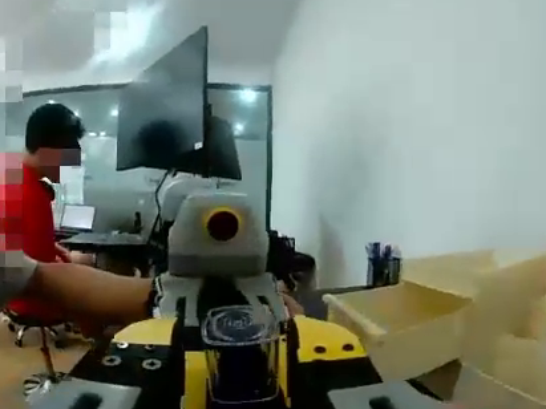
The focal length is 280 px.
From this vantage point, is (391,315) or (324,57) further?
(324,57)

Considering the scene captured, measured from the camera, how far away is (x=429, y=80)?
583mm

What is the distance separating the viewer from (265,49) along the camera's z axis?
213.8 cm

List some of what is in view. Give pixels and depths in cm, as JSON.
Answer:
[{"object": "monitor", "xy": [165, 116], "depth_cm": 73.7}]

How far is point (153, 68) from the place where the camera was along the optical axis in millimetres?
804

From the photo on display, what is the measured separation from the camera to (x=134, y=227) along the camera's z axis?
2280 mm

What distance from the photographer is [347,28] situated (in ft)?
3.261

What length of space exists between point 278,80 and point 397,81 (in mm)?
1809

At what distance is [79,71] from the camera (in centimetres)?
204.6

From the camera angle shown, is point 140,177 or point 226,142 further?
point 140,177

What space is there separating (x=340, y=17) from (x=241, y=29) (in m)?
1.109

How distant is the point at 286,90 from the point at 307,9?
72.9cm

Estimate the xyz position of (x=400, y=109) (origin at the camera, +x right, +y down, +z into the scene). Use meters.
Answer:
(0.380, -0.269, 0.729)

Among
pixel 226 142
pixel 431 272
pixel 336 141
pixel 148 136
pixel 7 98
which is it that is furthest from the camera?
pixel 7 98

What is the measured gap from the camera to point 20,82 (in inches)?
75.49

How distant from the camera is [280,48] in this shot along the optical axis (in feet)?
6.967

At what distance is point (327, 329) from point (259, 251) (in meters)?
0.117

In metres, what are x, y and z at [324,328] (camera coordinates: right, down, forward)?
(0.020, 0.046, 0.096)
